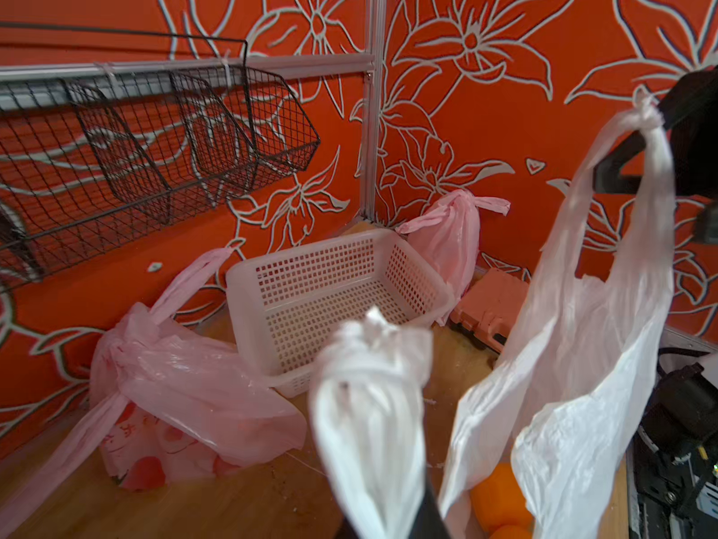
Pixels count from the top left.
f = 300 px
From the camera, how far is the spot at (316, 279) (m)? 0.652
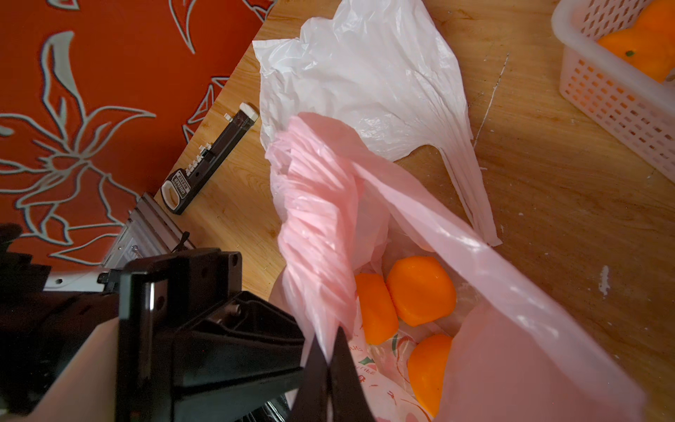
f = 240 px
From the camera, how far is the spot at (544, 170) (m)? 0.289
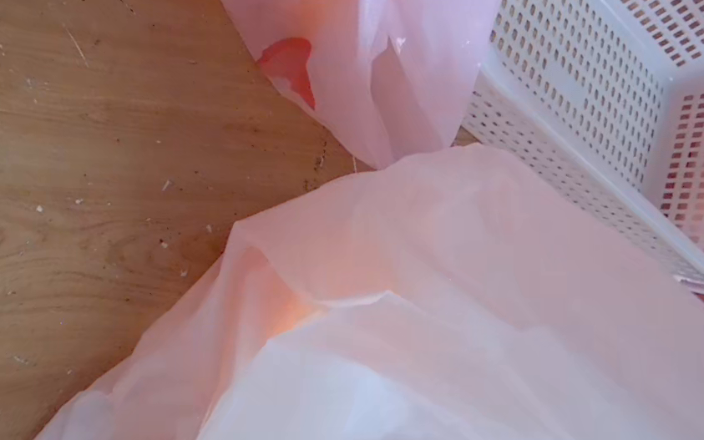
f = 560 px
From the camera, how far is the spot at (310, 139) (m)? 0.362
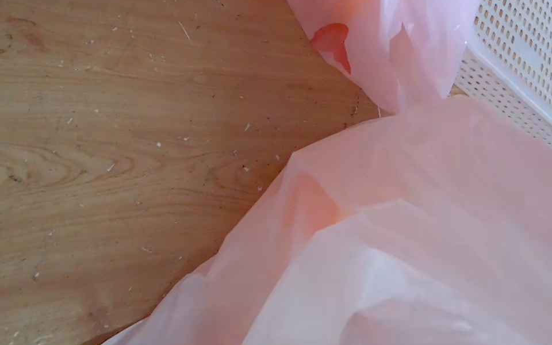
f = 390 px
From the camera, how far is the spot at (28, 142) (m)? 0.285
